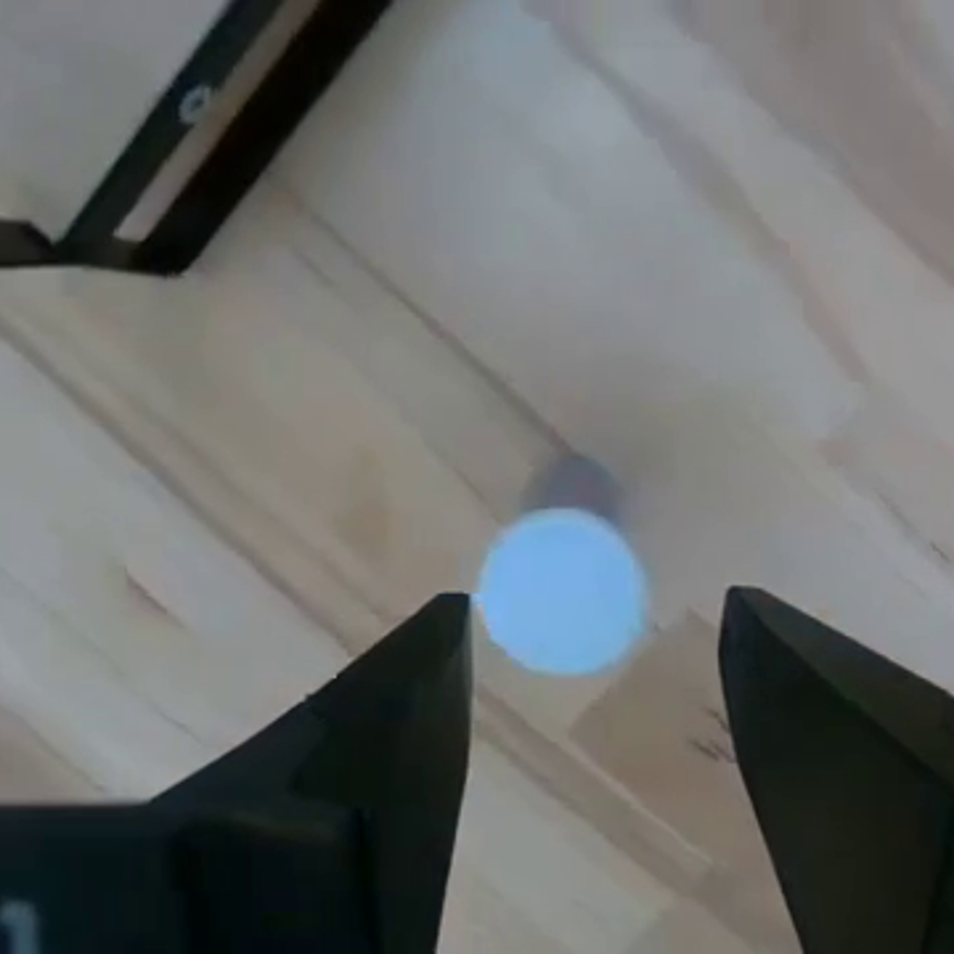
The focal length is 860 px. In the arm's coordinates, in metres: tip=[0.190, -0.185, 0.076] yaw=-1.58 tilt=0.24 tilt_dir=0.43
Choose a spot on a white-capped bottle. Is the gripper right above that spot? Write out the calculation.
White-capped bottle: at (563, 589)
Going straight down, the gripper lands at: (600, 577)
Offset right in the picture ≈ -0.005 m
Offset up in the picture ≈ -0.002 m
Picture right, in the arm's axes = (cos(yaw), sin(yaw)) = (cos(-1.58), sin(-1.58)) = (-0.009, -1.000)
Picture up, in the arm's axes = (-sin(yaw), cos(yaw)) = (1.000, -0.009)
Move = offset right × picture right + offset up × picture up = -0.005 × (-0.009, -1.000) + (-0.002) × (1.000, -0.009) = (-0.002, 0.005) m
Goal = tip + move = (0.190, -0.185) + (-0.002, 0.005) = (0.188, -0.180) m
Distance to move = √((-0.002)² + 0.005²) = 0.005 m
Lined up (within 0.02 m)? 0.005 < 0.02, so yes
